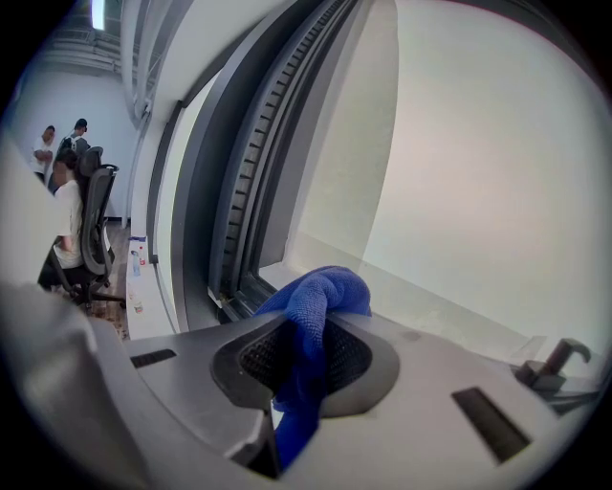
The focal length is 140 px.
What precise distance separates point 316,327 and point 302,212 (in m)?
0.131

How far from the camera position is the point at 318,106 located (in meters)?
0.128

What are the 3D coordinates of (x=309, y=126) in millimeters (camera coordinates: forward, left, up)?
(132, -1, 123)

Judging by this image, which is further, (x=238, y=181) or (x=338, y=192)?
(x=338, y=192)

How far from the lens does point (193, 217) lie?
115 mm

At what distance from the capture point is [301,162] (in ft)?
0.474

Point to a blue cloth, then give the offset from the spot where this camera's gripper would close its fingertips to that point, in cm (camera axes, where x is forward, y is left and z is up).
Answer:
(320,299), offset (-2.0, -1.5, 1.7)

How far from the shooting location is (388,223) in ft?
0.422

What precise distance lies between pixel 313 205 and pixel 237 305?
13.8 cm

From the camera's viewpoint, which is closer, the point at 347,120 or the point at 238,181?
the point at 238,181

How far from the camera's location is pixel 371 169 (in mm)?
133

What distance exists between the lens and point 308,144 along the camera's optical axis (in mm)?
142

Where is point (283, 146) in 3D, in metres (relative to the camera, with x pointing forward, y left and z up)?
(0.124, 0.024, 0.091)

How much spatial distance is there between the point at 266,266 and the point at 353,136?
17.9 centimetres

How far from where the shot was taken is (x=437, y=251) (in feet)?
0.348

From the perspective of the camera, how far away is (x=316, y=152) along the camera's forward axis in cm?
15.8
